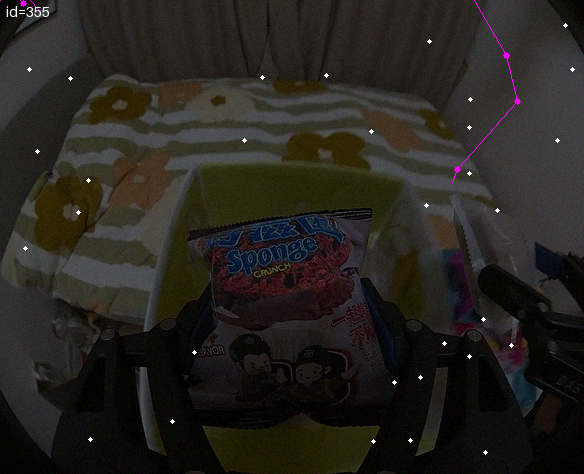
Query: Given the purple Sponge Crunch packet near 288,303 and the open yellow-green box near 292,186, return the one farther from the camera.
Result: open yellow-green box
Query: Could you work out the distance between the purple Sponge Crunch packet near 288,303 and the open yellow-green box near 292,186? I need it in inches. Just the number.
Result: 7.5
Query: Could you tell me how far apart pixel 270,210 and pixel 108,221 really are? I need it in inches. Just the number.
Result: 21.7
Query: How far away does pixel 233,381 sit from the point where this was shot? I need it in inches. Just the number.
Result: 2.5
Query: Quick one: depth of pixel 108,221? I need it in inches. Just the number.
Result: 19.6
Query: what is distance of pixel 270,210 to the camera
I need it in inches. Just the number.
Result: 10.9
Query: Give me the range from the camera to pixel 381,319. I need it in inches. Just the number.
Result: 3.0
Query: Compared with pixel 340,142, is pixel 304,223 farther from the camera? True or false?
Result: False.
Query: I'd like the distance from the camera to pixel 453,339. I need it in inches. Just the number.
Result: 2.4
